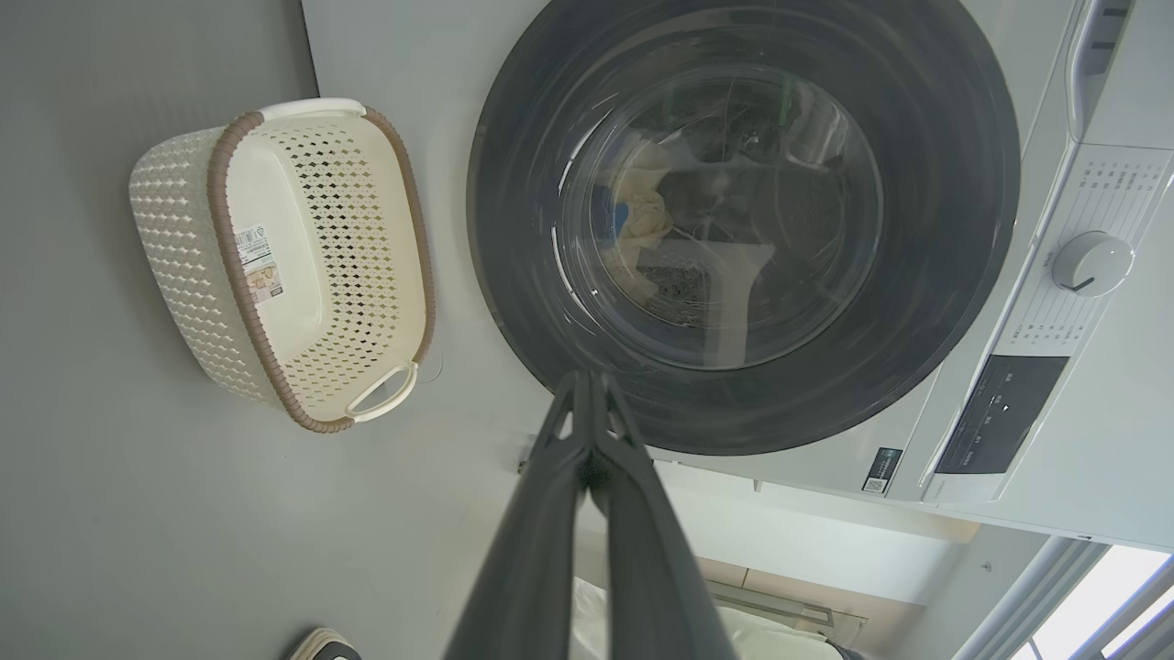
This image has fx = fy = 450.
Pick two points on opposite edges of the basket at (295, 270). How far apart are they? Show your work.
True size ~ 24.5 cm
Edges: (172, 312), (423, 228)
Size in pixels = sqrt((423 - 172)**2 + (312 - 228)**2) = 265 px
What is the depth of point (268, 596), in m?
0.56
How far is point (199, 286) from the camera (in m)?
0.32
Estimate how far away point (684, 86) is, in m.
0.42
